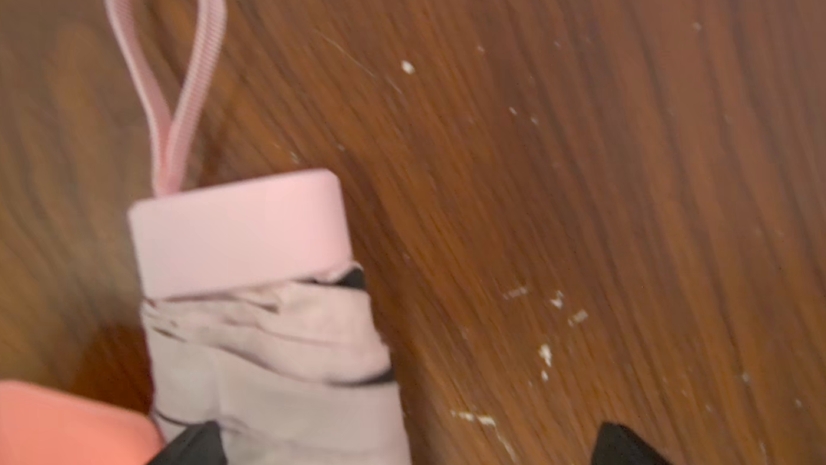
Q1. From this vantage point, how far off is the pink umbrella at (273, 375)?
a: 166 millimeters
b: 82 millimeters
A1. b

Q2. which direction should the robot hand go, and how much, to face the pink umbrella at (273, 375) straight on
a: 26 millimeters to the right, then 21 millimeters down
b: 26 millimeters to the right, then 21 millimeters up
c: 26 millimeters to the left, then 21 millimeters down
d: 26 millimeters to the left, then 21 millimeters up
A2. d

